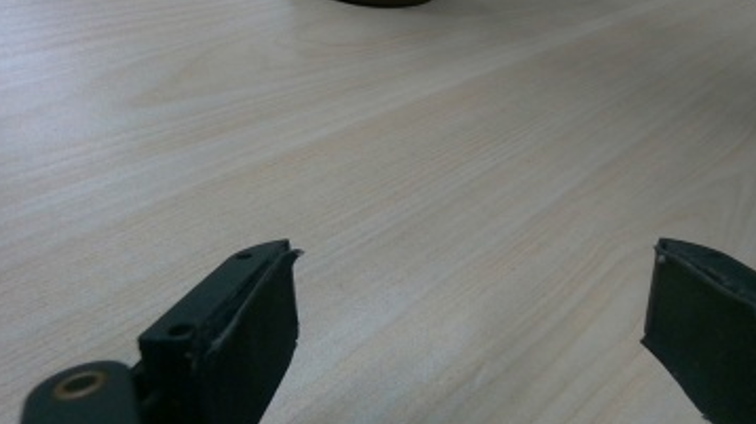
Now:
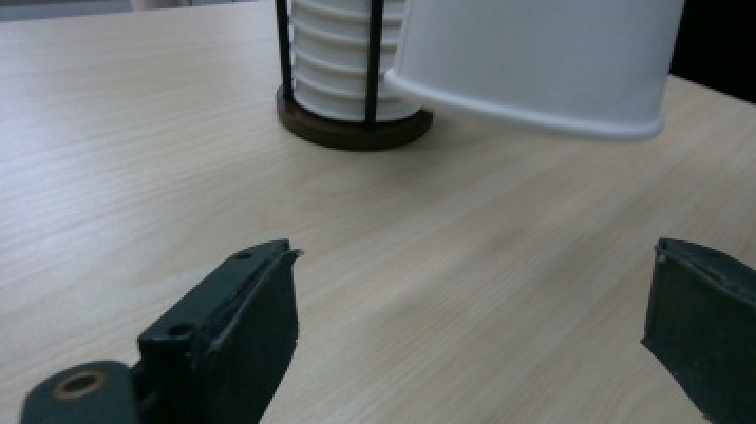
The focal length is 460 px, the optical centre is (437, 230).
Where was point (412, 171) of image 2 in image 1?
[421, 32]
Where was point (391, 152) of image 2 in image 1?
[399, 12]
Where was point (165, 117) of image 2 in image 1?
out of view
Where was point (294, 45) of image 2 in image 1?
out of view
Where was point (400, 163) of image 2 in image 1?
[408, 23]
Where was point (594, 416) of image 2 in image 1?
[587, 264]
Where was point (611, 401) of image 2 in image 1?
[604, 254]
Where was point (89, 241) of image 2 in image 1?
[79, 61]
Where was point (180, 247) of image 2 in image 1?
[177, 77]
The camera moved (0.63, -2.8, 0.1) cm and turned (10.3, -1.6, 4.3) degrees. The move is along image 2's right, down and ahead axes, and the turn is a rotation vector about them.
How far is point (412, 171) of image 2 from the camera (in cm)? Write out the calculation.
Same point in image 1: (421, 32)
Lens distortion: small
With the camera's turn undone = (421, 32) rotated by (-10.3, 1.6, -4.3) degrees = (423, 125)
Disparity in y = 125 − 171 = -46 px
Pixels from centre = 125 − 230 = -105 px
Depth = (focal length × move down − pixels from centre × move ahead) / disparity = (460 × (-2.8) − (-105) × 0.1) / (-46) = (-1288 − (-10.5)) / (-46) = -1277.5 / (-46) = 27.8 cm
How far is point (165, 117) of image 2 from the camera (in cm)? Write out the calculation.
Same point in image 1: out of view, so can't triangulate
Estimated depth ≈ 28.4 cm
